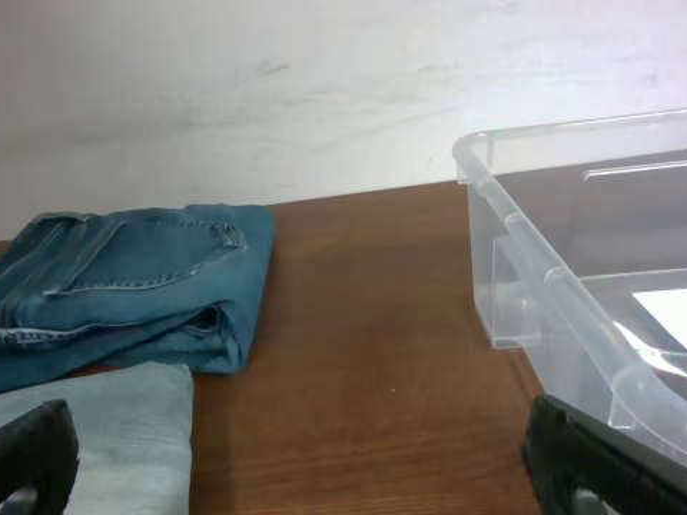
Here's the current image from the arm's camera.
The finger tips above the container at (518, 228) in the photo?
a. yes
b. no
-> b. no
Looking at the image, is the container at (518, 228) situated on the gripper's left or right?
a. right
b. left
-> a. right
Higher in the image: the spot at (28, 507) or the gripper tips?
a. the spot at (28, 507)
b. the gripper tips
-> b. the gripper tips
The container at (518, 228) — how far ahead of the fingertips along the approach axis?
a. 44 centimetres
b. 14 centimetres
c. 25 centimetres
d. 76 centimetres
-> b. 14 centimetres
